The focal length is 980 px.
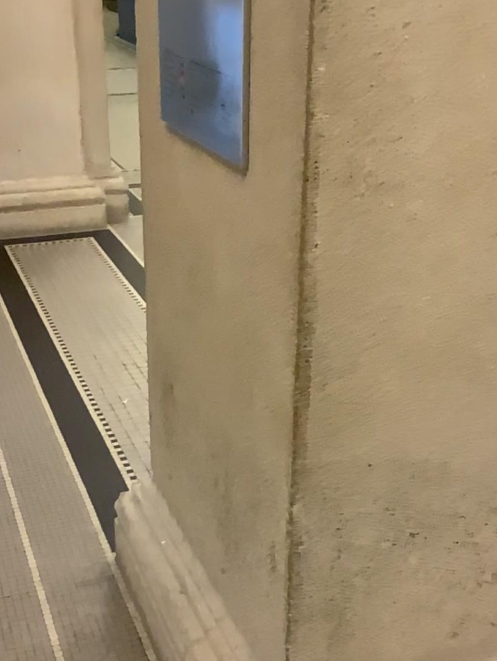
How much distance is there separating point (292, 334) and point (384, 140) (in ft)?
1.02

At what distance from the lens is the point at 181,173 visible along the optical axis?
6.08 feet

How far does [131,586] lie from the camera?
2.39 m

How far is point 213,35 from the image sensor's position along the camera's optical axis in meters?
1.53

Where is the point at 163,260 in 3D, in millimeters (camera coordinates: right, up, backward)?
(-181, 149, -2088)

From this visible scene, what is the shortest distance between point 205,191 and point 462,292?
1.62ft

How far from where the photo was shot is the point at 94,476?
115 inches

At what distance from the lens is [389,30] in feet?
4.24

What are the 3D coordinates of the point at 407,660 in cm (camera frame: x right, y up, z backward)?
(28, -59, -174)

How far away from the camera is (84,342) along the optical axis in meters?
3.83

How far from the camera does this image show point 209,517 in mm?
1952

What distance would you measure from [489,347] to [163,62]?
837 mm

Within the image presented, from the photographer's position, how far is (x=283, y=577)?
5.34 feet

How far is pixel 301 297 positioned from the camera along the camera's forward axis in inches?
56.4

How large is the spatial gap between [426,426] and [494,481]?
0.64 ft

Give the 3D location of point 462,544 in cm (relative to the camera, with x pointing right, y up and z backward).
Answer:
(37, -37, -169)
